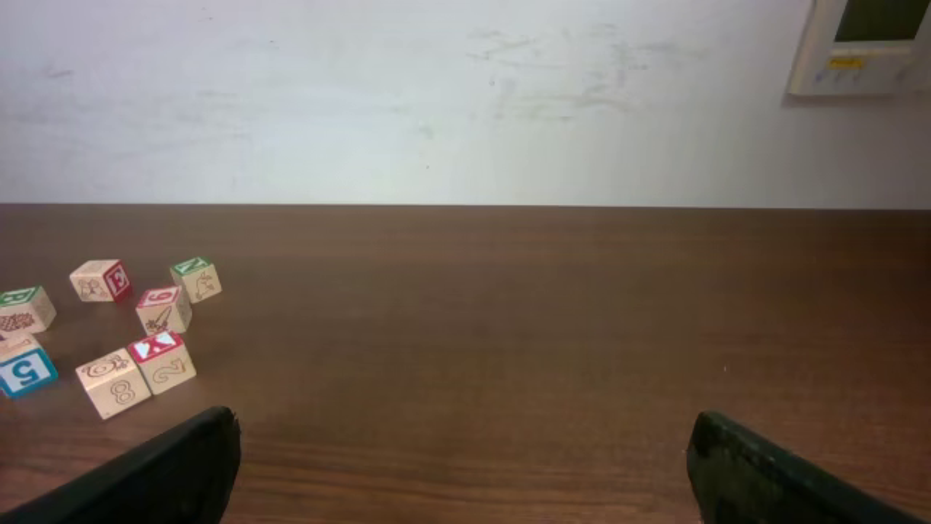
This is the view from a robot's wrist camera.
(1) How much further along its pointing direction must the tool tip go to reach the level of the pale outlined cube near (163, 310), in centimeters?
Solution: Approx. 26.4 centimeters.
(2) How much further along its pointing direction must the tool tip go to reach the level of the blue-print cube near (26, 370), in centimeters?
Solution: Approx. 20.3 centimeters.
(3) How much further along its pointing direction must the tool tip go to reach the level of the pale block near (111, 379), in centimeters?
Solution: Approx. 17.7 centimeters.
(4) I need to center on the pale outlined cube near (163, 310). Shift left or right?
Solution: Confirmed: left.
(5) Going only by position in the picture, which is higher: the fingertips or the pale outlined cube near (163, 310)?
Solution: The pale outlined cube near (163, 310) is higher in the picture.
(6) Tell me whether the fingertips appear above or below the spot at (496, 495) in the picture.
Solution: The fingertips appear above the spot at (496, 495) in the picture.
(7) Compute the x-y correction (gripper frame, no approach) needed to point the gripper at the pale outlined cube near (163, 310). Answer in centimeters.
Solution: The gripper should go 25.0 centimeters left and 12.9 centimeters down.
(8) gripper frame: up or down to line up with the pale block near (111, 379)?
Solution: In the end effector's frame, the vertical direction toward the pale block near (111, 379) is down.
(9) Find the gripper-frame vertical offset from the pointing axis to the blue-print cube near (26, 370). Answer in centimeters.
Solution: For the arm to point straight at the blue-print cube near (26, 370), its up/down shift in the end effector's frame is 14.3 centimeters down.
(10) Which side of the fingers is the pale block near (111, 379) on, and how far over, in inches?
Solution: Looks like 9.2 inches left.
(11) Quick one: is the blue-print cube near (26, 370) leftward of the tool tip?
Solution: yes
